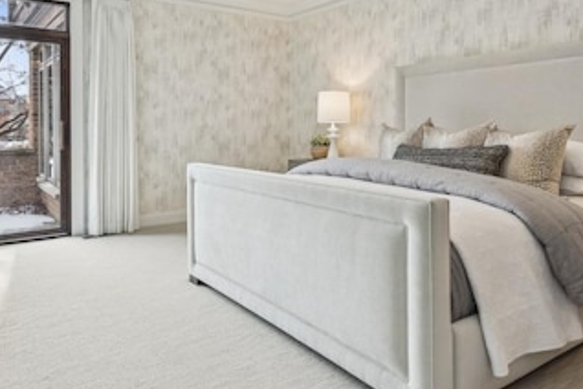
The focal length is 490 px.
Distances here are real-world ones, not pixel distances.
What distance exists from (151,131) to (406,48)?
2573mm

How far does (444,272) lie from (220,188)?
4.92ft

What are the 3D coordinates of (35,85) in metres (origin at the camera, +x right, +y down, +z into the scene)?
(-2.32, -1.00, 4.24)

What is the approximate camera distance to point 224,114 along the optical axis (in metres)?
5.24

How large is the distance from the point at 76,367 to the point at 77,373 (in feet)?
0.17

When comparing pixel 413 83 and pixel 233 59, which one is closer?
pixel 413 83

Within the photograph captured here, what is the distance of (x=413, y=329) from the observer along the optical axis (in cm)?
170

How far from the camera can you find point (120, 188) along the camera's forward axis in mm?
4581

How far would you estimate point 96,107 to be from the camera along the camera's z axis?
4.36 meters

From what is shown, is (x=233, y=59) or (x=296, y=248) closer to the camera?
(x=296, y=248)

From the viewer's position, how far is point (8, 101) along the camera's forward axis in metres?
4.09

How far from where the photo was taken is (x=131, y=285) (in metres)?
3.19

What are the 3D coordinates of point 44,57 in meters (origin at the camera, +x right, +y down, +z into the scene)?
(-2.26, -1.26, 4.26)

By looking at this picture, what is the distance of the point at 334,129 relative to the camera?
15.8 ft

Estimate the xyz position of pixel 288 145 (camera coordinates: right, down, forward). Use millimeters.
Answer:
(-46, -612, 5776)

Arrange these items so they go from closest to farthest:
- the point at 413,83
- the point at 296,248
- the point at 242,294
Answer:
1. the point at 296,248
2. the point at 242,294
3. the point at 413,83

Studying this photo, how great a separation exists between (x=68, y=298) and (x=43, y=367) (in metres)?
0.86

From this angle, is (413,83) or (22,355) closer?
(22,355)

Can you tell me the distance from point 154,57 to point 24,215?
1893 millimetres

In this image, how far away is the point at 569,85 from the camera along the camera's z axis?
3140 millimetres

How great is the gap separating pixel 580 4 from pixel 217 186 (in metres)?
2.63

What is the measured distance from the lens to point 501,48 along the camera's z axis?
11.8 ft

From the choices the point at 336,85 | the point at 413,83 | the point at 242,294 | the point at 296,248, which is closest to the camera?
the point at 296,248
